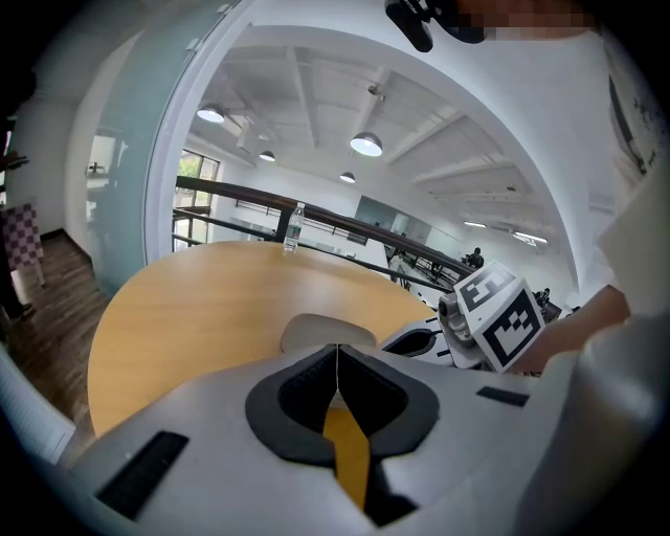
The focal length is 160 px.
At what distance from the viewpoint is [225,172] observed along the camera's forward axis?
14.409 ft

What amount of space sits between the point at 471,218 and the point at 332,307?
803.6 cm

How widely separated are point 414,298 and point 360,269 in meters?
0.301

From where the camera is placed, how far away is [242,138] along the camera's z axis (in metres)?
2.645

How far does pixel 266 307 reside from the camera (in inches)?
12.60

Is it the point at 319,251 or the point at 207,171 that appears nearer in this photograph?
the point at 319,251

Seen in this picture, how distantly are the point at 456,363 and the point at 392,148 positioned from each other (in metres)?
5.650

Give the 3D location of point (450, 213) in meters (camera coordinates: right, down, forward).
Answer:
(4.905, -2.304, 5.684)

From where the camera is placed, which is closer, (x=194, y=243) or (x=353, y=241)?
(x=194, y=243)

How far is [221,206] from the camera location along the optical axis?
15.611 ft

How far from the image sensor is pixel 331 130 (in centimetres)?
388.4

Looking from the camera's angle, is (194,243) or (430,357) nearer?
(430,357)

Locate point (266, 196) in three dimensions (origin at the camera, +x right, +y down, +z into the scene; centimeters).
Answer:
(-37.0, -37.9, 76.7)

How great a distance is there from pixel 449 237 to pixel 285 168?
741.4 centimetres

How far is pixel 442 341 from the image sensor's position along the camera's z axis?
5.56 inches

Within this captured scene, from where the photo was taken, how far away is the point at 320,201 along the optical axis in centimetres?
578.9

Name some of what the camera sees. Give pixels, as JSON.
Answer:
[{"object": "water bottle", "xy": [293, 228]}]

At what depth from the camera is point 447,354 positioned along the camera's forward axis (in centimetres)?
12.3
